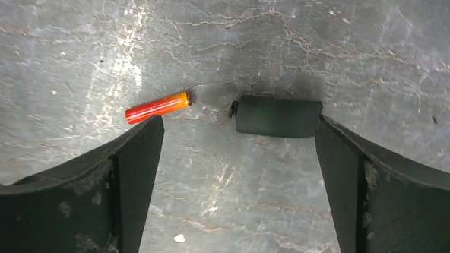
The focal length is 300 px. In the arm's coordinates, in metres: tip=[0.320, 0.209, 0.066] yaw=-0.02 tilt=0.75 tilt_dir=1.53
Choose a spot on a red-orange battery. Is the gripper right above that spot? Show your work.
Red-orange battery: at (179, 100)
Spot straight below the gripper: (236, 104)
Gap right in the image ≈ -0.036 m
Gap up in the image ≈ 0.003 m
Image right, in the arm's axes = (cos(yaw), sin(yaw)) = (cos(-0.02), sin(-0.02)) = (1.000, -0.020)
Image up, in the arm's axes = (-sin(yaw), cos(yaw)) = (0.020, 1.000)
Move = gap right × image right + gap up × image up = -0.036 × (1.000, -0.020) + 0.003 × (0.020, 1.000) = (-0.036, 0.004) m
New position = tip + move = (0.320, 0.209) + (-0.036, 0.004) = (0.284, 0.213) m
Length of the move = √((-0.036)² + 0.004²) = 0.036 m
Lined up (within 0.02 m)? 0.036 ≥ 0.02, so no
